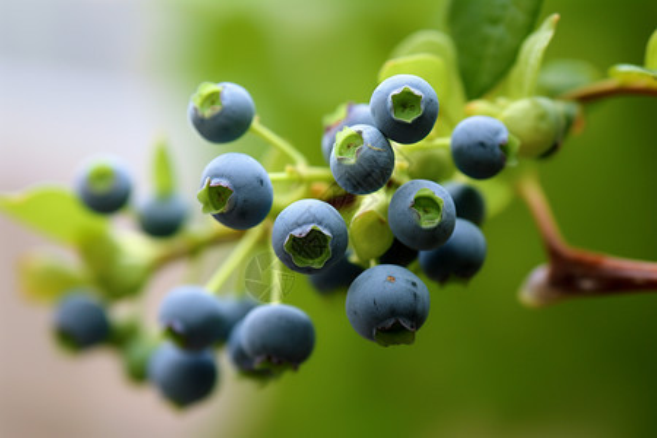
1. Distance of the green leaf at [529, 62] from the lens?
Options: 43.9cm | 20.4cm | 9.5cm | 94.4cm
20.4cm
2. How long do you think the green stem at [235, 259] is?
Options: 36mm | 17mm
17mm
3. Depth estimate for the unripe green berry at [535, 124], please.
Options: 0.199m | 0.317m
0.199m
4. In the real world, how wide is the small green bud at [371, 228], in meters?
0.007m
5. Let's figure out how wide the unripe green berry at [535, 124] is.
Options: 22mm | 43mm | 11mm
11mm
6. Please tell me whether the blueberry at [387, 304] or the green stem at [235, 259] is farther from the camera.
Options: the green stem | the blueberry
the green stem
